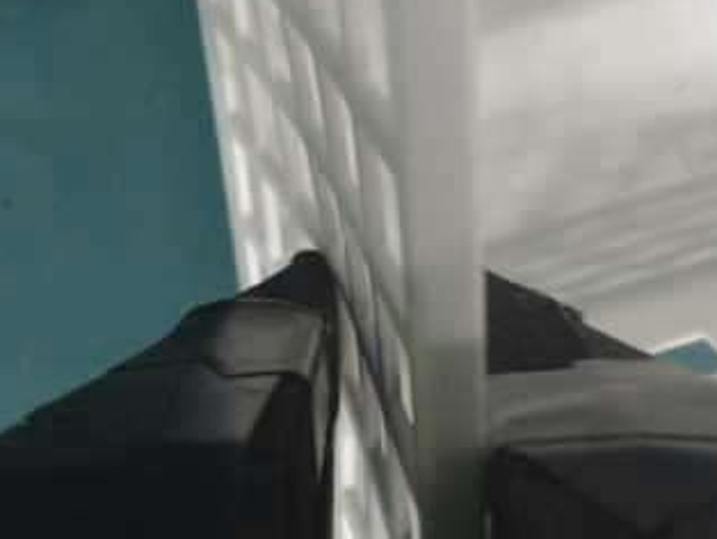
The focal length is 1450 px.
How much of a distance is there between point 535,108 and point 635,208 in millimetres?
29

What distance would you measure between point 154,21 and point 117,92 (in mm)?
12

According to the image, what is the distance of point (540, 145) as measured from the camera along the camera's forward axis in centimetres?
23.0

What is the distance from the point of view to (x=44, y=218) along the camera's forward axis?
0.723 feet

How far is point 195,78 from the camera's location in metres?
0.220

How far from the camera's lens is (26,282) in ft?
0.733

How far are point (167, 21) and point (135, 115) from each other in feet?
0.049

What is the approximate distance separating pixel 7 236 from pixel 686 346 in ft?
0.353

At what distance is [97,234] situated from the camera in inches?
8.82

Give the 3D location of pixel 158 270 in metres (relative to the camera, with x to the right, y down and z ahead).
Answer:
(-0.031, 0.000, 0.230)

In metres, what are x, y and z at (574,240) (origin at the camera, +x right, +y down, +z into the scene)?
(0.036, -0.005, 0.241)

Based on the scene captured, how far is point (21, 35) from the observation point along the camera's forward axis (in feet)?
0.683

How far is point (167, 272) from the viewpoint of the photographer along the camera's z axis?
23.1 cm

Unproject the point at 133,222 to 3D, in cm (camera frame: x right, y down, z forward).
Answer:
(-3.5, -0.7, 22.6)

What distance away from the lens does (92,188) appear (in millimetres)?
221

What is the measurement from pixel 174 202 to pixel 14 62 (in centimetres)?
3.3

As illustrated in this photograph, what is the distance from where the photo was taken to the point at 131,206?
8.83 inches
